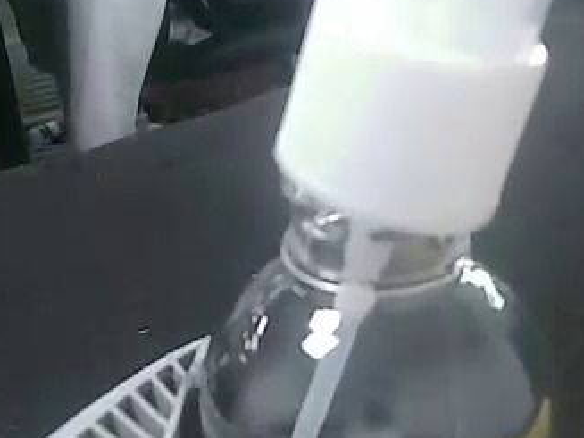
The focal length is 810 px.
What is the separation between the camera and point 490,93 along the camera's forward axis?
0.090 meters

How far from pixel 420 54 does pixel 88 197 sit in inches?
11.46

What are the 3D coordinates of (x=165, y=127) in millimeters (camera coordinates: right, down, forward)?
(-67, -48, 432)

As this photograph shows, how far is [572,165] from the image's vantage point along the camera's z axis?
0.363 m

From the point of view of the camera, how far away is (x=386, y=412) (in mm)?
93

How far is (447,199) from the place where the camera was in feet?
0.305

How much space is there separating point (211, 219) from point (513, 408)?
24.5 cm

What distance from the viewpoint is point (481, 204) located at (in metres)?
0.095

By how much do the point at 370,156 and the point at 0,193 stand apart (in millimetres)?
309

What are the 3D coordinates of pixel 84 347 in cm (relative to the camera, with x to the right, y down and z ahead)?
(-6.6, 4.1, 26.1)

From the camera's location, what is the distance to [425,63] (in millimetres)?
88

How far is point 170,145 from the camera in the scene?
407 millimetres

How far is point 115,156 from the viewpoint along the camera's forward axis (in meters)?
0.399

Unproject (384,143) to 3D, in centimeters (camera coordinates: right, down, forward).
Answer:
(1.0, -0.8, 9.1)

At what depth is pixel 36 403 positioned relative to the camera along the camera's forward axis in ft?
0.781

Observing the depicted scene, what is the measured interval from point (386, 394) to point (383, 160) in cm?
2.7

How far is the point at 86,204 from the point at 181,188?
0.041m

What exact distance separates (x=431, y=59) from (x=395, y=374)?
3.6 cm
